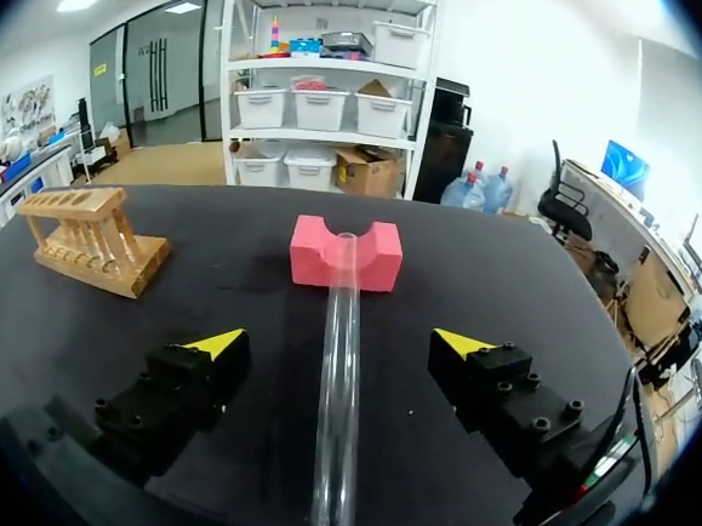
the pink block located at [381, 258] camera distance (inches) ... 7.2
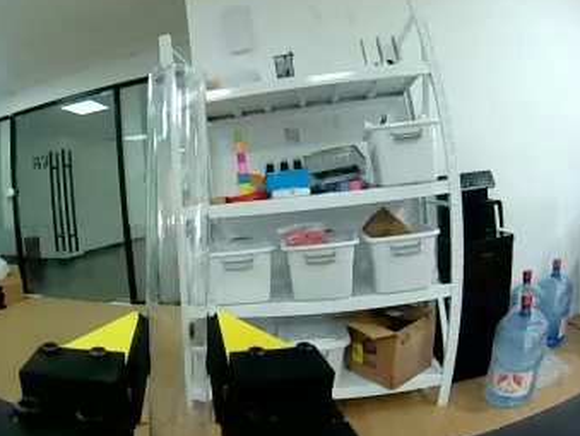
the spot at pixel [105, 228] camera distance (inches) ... 131.5
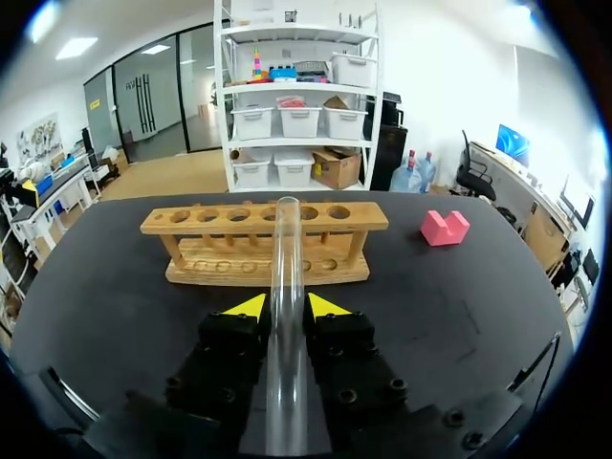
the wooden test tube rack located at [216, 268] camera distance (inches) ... 8.5
